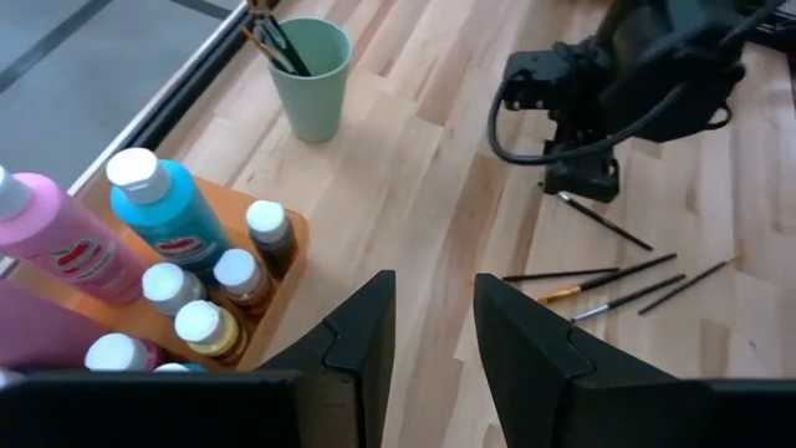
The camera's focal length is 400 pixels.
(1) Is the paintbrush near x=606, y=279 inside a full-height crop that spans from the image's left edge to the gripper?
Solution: no
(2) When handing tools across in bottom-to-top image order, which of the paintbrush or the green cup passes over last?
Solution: the green cup
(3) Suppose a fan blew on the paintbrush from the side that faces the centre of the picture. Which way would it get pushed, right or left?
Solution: right
